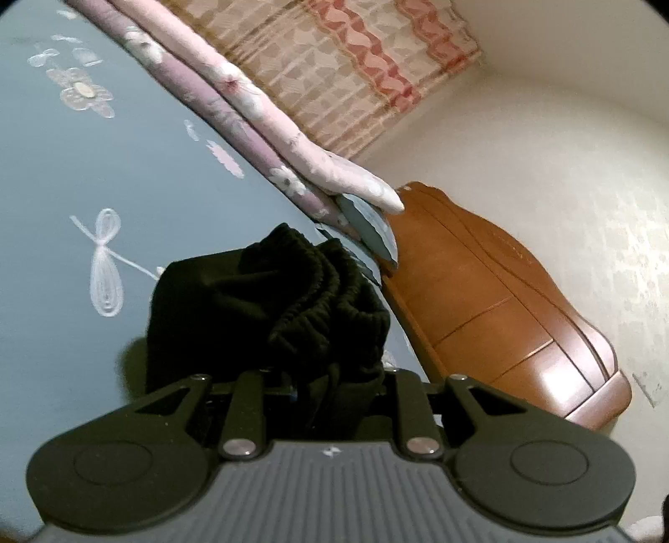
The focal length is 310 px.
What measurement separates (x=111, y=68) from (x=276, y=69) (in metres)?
1.855

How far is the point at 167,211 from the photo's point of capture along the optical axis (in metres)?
0.382

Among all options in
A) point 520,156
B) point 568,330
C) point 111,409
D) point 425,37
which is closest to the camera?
point 111,409

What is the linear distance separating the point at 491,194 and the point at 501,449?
1780mm

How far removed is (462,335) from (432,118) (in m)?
2.089

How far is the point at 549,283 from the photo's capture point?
39.84 inches

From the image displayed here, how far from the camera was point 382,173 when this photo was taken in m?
2.385

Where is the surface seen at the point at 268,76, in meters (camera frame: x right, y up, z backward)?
(-0.481, 1.565, -1.964)

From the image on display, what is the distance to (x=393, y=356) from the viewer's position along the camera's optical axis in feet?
2.828

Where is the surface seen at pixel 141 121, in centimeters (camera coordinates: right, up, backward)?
(-37.2, 31.4, -46.6)

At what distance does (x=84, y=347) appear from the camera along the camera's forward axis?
17.1 cm

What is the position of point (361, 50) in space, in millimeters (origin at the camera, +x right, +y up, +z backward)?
(239, 1845, -1974)

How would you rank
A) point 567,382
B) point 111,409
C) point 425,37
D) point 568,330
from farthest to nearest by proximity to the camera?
point 425,37 → point 568,330 → point 567,382 → point 111,409

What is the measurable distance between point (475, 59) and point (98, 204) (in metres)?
3.120

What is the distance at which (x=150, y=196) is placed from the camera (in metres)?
0.366

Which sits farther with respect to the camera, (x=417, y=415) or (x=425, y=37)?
(x=425, y=37)

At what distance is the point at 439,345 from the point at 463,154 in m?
1.435

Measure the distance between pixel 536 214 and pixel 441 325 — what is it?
78.0 cm

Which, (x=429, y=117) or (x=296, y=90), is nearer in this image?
(x=296, y=90)

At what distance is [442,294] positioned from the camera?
3.963ft

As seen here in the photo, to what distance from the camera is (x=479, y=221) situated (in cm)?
142.0

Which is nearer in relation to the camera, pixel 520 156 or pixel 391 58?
pixel 520 156

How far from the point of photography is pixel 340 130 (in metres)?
2.398
